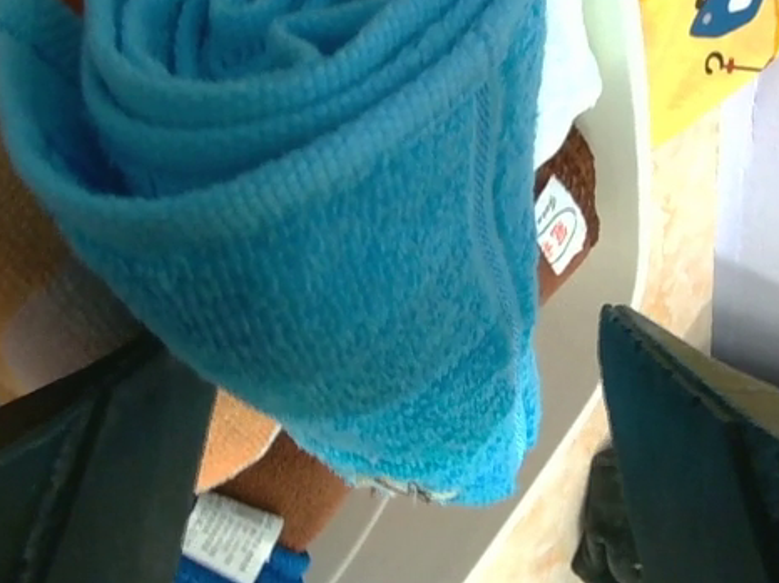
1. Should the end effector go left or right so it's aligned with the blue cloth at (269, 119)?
Left
